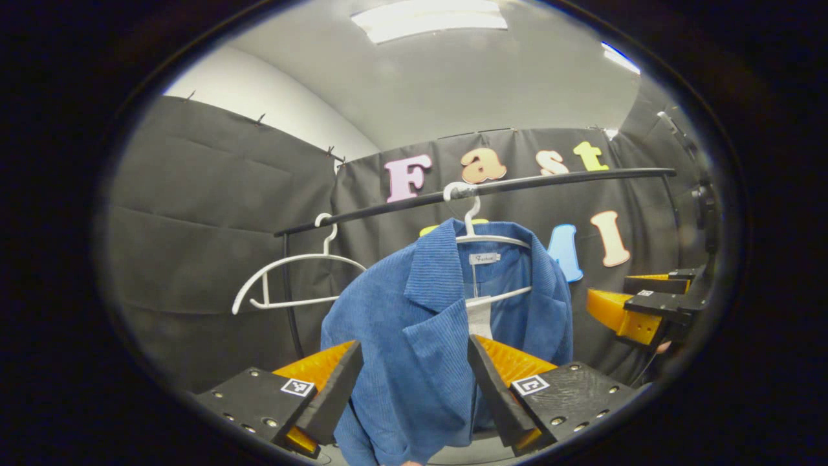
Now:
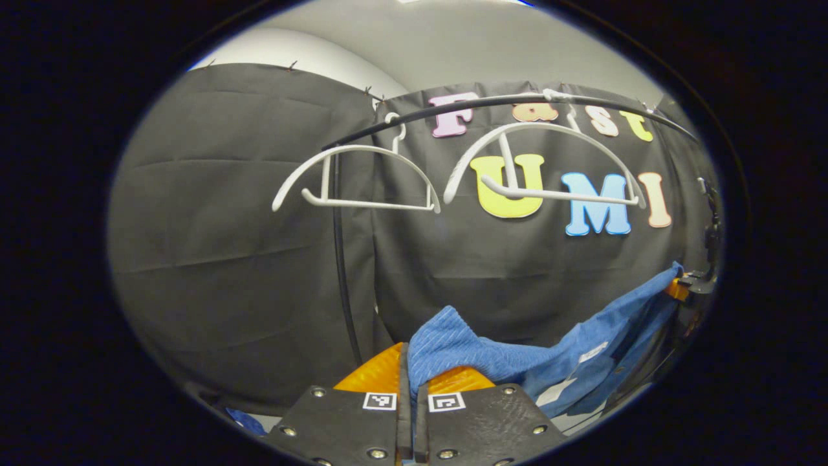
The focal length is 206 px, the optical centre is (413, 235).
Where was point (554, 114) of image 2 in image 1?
[502, 170]
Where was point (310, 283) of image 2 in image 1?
[276, 342]
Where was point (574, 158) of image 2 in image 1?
[521, 215]
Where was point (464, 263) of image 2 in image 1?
hidden
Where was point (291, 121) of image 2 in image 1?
[256, 187]
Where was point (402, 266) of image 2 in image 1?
hidden
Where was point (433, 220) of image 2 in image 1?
hidden
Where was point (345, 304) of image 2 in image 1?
hidden
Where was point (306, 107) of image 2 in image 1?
[271, 172]
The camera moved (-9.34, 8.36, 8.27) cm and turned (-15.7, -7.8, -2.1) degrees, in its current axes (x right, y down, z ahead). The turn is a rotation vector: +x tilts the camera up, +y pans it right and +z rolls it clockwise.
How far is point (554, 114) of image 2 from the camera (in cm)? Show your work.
In image 1: (502, 170)
Lens distortion: too large to triangulate
Depth by eye ≈ 65.3 cm
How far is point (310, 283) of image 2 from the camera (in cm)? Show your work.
In image 1: (276, 342)
Lens distortion: too large to triangulate
Depth by eye ≈ 75.1 cm
